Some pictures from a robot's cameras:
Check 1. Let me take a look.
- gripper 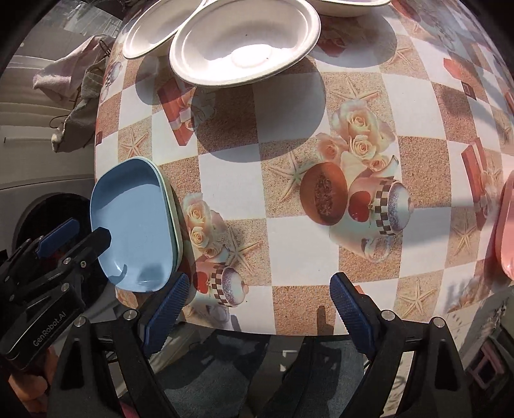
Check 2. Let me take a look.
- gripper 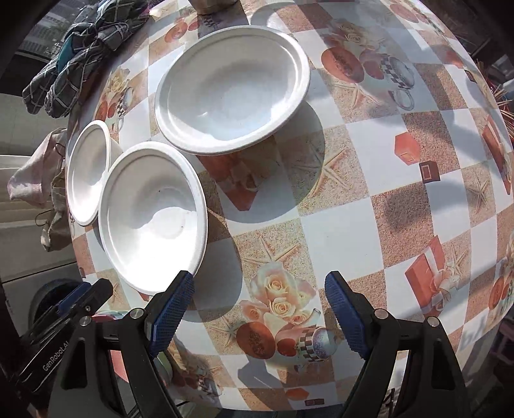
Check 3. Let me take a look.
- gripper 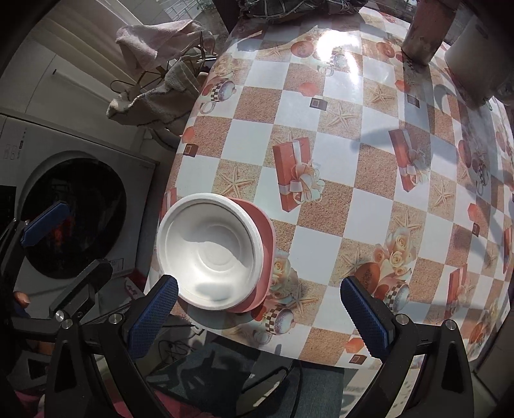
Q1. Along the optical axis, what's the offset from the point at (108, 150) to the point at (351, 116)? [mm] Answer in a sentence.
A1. I'd say -345 mm.

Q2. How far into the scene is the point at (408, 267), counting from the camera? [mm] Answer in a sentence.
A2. The camera is 214 mm from the point at (408, 267).

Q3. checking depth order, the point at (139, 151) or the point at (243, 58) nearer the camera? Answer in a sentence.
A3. The point at (243, 58) is closer to the camera.

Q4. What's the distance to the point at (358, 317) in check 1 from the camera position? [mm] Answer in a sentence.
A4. The depth is 67 mm.

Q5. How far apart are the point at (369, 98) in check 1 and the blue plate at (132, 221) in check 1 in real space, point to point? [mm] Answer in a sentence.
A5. It's about 284 mm.

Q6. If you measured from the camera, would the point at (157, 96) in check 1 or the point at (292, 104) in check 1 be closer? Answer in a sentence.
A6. That's the point at (292, 104) in check 1.

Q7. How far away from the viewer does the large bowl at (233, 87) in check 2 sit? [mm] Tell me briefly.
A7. 164 mm.

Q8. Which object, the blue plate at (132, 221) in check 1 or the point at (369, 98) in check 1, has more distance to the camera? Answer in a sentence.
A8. The blue plate at (132, 221) in check 1 sits farther back.

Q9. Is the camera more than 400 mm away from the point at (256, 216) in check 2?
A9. no

